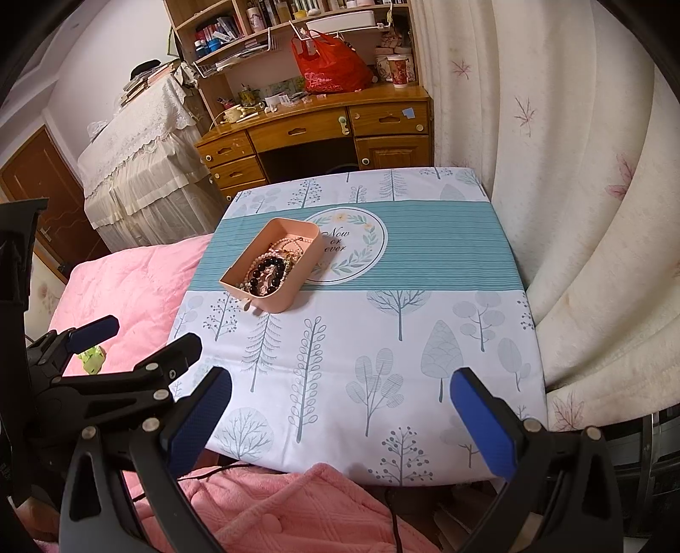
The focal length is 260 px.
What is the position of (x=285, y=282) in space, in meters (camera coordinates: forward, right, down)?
(0.399, -0.087, -0.017)

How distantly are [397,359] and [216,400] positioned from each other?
11.11 inches

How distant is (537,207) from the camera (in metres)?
0.304

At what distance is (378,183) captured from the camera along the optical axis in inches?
22.58

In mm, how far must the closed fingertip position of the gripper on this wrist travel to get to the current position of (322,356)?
245

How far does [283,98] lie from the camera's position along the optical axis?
1026mm

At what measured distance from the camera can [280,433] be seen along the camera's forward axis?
313mm

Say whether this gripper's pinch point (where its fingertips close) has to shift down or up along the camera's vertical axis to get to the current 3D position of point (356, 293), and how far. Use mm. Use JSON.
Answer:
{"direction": "up", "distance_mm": 36}

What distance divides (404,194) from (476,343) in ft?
1.177

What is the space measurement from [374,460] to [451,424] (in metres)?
0.107

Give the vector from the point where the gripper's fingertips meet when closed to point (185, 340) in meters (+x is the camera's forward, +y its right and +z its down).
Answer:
(0.002, -0.093, -0.009)

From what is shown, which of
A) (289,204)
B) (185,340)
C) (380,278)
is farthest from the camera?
(289,204)

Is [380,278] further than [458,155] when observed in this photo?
No

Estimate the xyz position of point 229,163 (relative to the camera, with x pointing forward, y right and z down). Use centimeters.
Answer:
(117.5, -59.7, -69.0)

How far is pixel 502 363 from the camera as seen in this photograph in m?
0.299

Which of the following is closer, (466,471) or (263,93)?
(466,471)

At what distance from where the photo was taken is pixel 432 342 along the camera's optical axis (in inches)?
13.47

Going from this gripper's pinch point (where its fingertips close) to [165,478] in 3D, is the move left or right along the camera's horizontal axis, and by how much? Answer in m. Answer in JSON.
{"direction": "left", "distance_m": 0.047}

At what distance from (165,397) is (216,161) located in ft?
4.750

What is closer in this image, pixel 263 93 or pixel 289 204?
pixel 289 204

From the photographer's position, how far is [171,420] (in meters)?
0.068

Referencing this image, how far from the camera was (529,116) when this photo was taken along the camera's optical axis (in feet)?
0.753

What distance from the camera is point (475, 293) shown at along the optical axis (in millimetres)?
368

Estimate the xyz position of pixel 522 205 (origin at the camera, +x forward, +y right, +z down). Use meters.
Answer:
(0.342, 0.307, -0.148)

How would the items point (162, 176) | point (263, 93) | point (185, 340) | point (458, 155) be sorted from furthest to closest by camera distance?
point (263, 93), point (162, 176), point (458, 155), point (185, 340)

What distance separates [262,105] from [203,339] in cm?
132.9

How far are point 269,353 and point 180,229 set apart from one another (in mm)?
1543
